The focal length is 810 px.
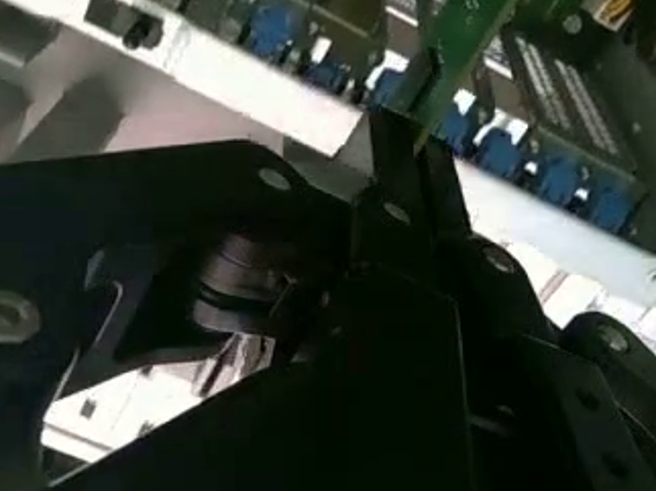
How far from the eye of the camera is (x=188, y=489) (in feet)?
0.232

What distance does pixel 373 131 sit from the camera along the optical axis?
0.153 meters

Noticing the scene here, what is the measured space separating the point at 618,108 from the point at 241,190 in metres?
0.242

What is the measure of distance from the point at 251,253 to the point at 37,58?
0.319m

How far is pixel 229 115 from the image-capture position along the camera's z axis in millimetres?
397

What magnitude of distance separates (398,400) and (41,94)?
1.183ft

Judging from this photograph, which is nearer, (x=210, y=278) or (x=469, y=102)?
(x=210, y=278)

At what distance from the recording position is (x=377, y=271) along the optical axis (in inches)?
3.97

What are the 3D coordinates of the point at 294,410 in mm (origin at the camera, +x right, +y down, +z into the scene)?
(-3, 17, 83)

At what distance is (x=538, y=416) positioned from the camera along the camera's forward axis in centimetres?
9.3

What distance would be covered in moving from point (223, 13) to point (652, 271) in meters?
0.149

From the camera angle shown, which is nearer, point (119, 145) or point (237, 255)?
point (237, 255)

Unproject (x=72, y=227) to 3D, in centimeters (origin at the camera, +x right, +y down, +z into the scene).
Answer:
(-2.8, -0.2, 9.0)

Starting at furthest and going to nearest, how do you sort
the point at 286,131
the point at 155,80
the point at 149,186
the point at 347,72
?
the point at 155,80 → the point at 347,72 → the point at 286,131 → the point at 149,186

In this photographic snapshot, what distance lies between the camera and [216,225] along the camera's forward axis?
104mm

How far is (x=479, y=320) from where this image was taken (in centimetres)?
11.5

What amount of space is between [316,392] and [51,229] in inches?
1.32

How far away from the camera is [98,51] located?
15.09 inches

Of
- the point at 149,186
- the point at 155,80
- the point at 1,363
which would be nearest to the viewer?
the point at 1,363

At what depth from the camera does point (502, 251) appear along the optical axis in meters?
0.132

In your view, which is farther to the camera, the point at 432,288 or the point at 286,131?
the point at 286,131

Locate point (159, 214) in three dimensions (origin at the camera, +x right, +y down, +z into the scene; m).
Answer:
(-0.020, -0.004, 0.099)

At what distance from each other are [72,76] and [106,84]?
0.056 ft
